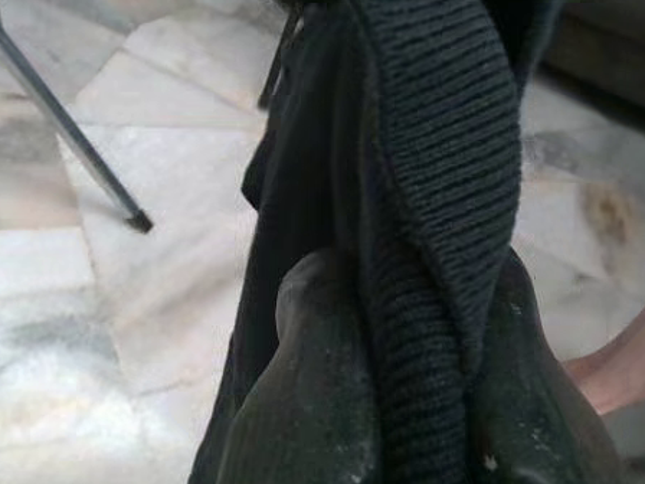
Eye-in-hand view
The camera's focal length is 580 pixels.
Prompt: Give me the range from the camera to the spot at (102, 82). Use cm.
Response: Somewhere near 106.9 cm.

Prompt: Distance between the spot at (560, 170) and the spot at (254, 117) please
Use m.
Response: My estimate is 0.621 m.

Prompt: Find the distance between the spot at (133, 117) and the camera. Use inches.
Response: Close to 40.6 in.

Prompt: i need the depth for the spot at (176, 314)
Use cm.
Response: About 82.2 cm from the camera.

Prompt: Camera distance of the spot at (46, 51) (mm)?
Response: Looks like 1093 mm.

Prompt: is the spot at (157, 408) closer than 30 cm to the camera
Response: no

